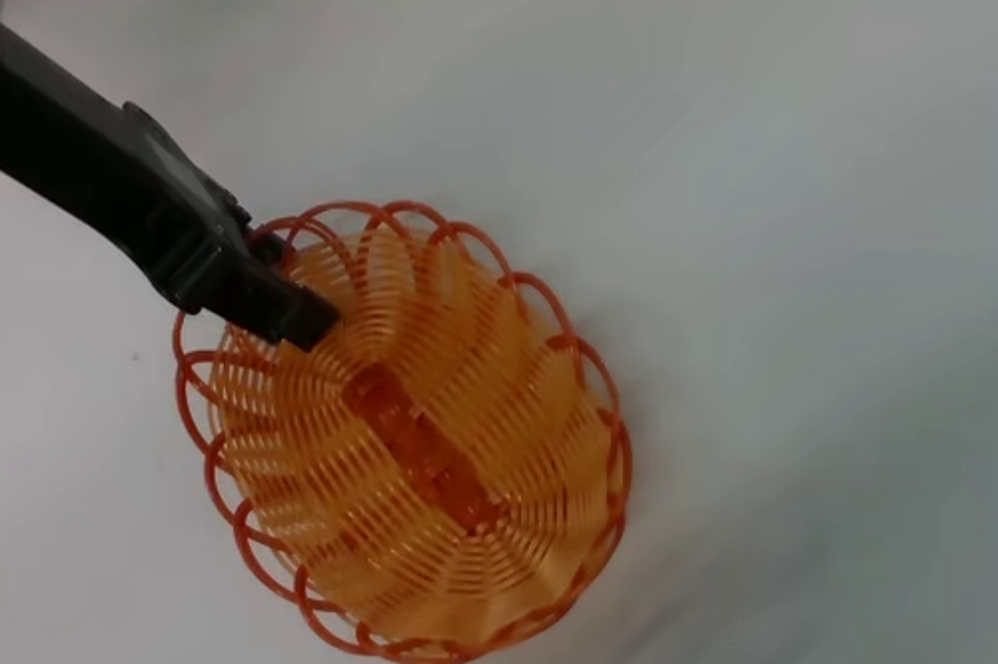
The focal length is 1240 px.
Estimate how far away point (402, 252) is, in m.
0.344
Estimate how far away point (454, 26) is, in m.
0.397
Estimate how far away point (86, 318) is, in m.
0.407
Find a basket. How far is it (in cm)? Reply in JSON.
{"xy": [432, 483], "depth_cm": 33.5}
